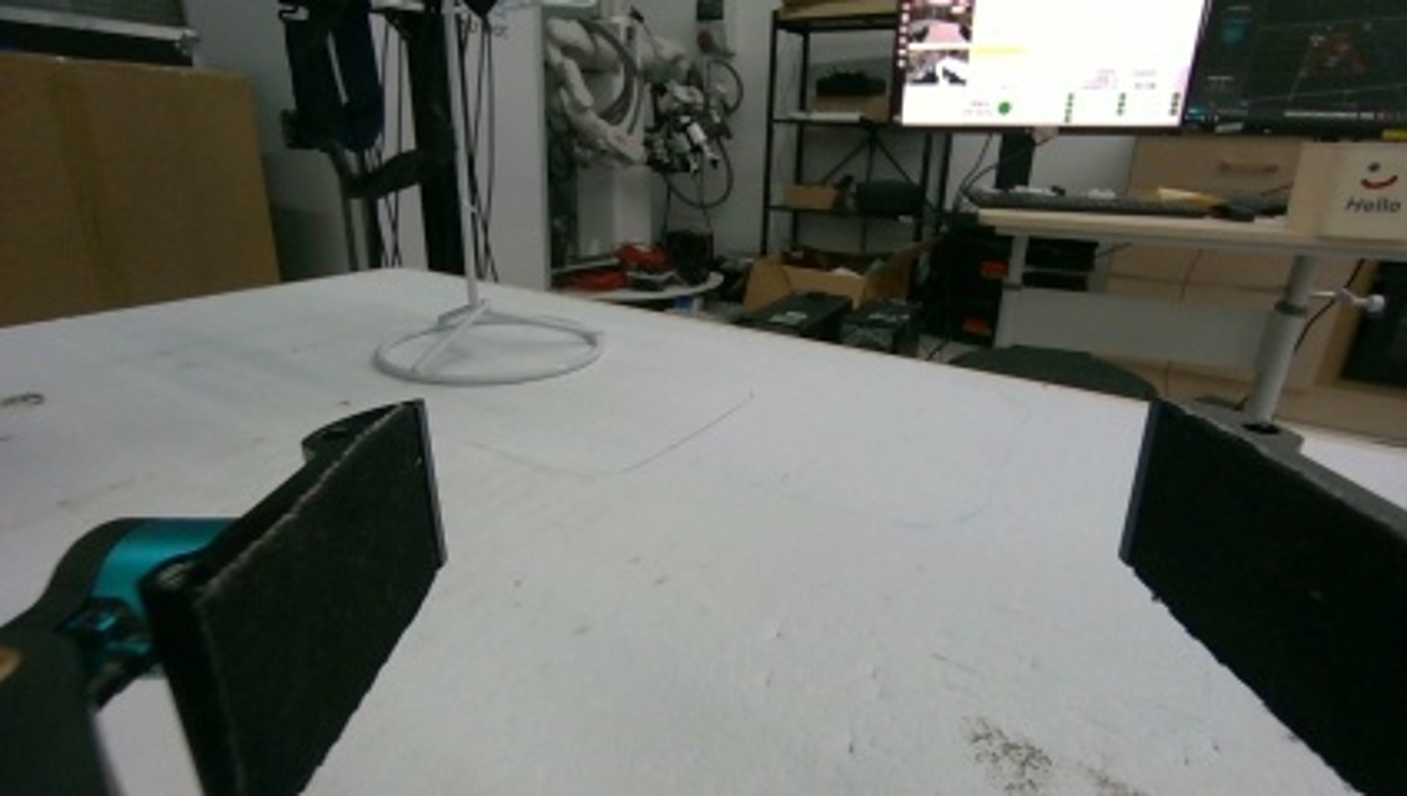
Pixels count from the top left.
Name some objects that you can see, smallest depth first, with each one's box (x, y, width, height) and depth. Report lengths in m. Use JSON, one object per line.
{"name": "white desk", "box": [0, 272, 1341, 524], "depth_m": 0.240}
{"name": "white wire stand", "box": [375, 0, 229, 385], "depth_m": 0.473}
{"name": "white box", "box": [1288, 143, 119, 99], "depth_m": 1.138}
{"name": "computer monitor", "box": [1185, 0, 222, 139], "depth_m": 1.422}
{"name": "black keyboard", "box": [962, 186, 246, 33], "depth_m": 1.510}
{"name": "cardboard box", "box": [0, 53, 279, 272], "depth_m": 1.528}
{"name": "computer monitor", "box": [893, 0, 315, 133], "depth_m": 1.575}
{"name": "white desk", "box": [979, 209, 428, 216], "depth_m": 1.605}
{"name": "cardboard box", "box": [743, 242, 189, 70], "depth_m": 2.571}
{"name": "cardboard box", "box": [813, 93, 80, 30], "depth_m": 2.920}
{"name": "cardboard box", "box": [783, 186, 57, 23], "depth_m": 3.067}

